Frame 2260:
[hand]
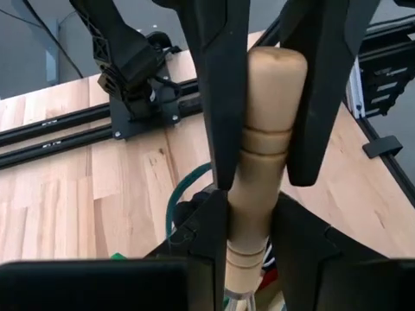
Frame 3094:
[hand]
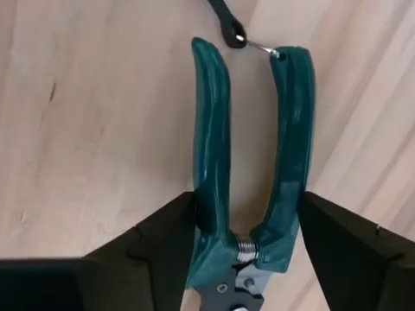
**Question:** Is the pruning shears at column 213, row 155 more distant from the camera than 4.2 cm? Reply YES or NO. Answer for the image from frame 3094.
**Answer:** YES

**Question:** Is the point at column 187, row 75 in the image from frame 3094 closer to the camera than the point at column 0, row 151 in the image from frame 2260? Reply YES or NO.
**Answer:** YES

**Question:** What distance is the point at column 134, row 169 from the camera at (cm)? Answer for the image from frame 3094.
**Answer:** 10.7

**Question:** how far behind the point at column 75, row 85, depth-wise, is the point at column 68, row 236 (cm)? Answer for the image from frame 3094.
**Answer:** 2.2

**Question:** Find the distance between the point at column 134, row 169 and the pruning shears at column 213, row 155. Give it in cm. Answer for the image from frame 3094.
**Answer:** 3.3

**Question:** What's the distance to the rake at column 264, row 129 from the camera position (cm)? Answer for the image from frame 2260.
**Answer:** 7.7

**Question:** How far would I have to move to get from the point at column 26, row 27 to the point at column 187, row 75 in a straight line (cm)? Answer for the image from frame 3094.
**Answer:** 4.9

